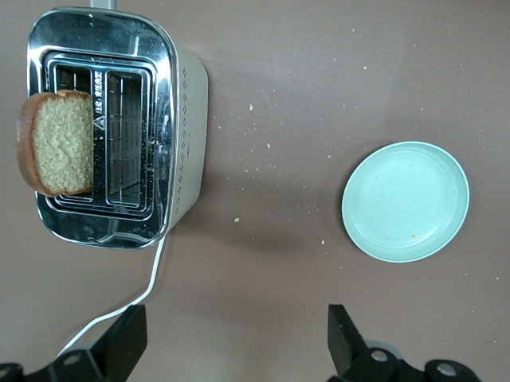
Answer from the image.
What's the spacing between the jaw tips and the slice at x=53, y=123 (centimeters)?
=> Roughly 25.4 cm.
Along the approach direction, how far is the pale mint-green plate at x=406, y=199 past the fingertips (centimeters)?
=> Something like 34.2 cm.
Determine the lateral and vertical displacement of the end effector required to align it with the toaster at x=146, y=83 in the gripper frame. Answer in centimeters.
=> Move 9.9 cm left and 15.8 cm up.
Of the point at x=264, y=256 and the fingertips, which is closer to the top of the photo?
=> The point at x=264, y=256 is nearer the top of the photo than the fingertips.
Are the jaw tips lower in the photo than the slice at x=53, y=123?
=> Yes.
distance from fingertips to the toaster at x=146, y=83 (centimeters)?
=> 23.9 cm in a straight line.
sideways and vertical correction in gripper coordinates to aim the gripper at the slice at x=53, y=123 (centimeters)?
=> The gripper should go 18.2 cm left and 11.8 cm up.
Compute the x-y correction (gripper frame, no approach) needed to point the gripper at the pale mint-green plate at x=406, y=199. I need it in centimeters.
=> Shift 25.3 cm right and 2.5 cm up.
